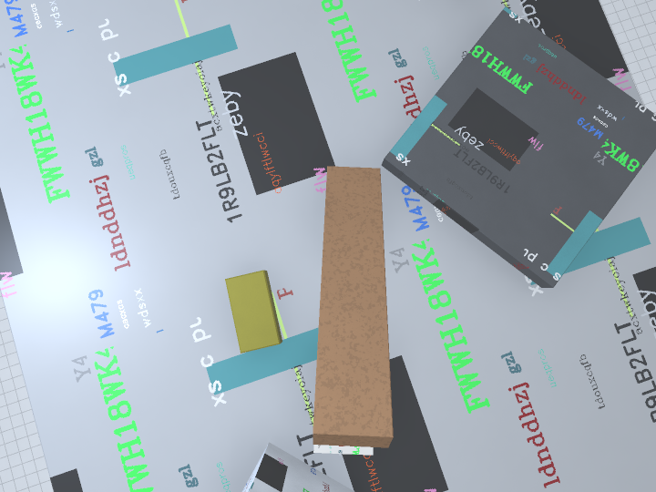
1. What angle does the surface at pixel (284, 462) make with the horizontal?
90 deg.
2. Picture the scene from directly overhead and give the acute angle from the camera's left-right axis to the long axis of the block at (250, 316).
77 deg.
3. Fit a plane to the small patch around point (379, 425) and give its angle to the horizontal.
32 deg.
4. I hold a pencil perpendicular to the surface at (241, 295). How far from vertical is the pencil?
0 deg.
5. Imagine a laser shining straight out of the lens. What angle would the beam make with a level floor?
84 deg.
